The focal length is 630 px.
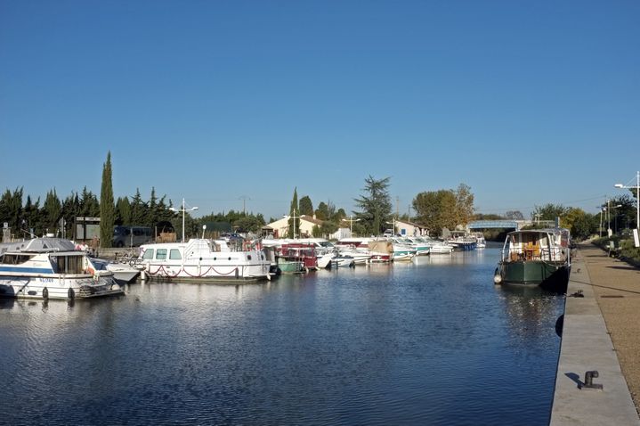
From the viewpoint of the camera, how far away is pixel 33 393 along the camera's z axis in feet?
50.0

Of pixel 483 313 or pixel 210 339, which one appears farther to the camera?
pixel 483 313

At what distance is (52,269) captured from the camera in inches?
1289

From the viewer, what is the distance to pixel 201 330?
79.3 ft

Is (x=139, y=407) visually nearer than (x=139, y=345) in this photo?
Yes

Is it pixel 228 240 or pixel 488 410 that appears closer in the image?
pixel 488 410

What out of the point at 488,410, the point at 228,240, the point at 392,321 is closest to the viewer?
the point at 488,410

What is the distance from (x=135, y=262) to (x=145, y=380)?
30561mm

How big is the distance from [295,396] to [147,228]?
66.4 metres

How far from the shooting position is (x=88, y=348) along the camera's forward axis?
68.0ft

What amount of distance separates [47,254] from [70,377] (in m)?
17.7

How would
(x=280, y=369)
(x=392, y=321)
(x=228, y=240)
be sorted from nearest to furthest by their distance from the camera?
(x=280, y=369), (x=392, y=321), (x=228, y=240)

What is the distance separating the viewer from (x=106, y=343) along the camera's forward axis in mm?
21453

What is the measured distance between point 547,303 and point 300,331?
14.0 meters

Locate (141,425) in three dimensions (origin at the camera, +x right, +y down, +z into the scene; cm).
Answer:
(-359, 429, 1278)

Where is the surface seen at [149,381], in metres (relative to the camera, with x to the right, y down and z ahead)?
(-4.34, 4.31, 16.17)

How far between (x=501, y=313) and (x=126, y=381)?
17.7 meters

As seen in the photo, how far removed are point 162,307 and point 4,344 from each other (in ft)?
32.9

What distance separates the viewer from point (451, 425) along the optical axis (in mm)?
12539

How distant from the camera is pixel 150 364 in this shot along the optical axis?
59.6ft

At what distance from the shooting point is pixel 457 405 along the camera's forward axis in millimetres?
13836

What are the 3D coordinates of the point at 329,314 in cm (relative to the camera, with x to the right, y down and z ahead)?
(44, 452, 2834)

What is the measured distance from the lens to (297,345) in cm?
2073
